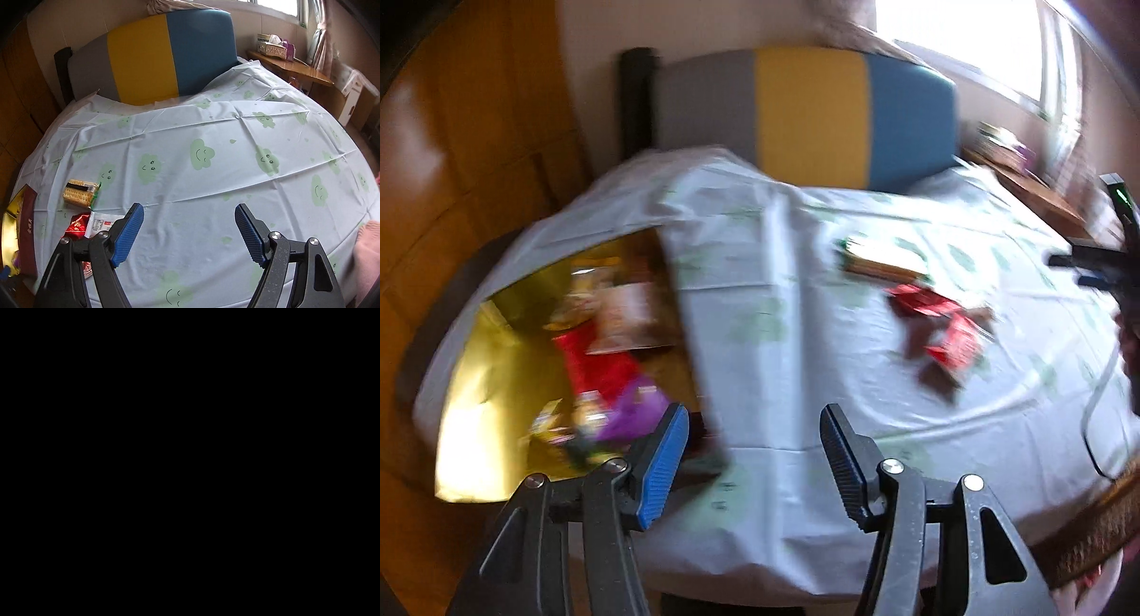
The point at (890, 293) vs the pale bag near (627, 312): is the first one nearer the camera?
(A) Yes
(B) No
B
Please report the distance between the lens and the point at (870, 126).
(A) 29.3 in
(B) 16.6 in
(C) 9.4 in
A
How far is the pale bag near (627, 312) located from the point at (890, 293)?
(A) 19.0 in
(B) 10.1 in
B
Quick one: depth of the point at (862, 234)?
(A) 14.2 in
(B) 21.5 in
A
